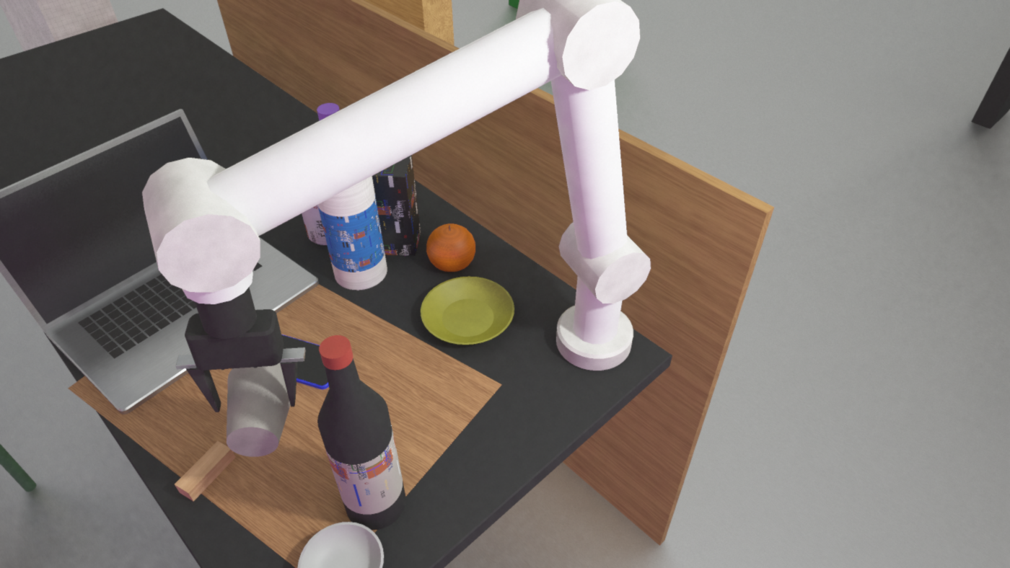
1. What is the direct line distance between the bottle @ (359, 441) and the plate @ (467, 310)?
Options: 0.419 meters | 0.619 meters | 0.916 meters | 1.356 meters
0.419 meters
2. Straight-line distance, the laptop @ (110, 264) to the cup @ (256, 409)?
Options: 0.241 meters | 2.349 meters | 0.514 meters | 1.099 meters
0.514 meters
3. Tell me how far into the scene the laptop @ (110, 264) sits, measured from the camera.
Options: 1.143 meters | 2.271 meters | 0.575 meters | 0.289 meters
1.143 meters
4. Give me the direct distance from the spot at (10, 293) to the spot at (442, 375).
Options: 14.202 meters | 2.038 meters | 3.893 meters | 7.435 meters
2.038 meters
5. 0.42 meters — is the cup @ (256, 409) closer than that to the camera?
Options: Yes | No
No
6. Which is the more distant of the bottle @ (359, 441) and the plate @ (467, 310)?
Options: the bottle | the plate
the plate
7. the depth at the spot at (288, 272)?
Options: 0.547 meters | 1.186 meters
1.186 meters
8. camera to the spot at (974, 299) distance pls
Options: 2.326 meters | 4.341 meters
2.326 meters
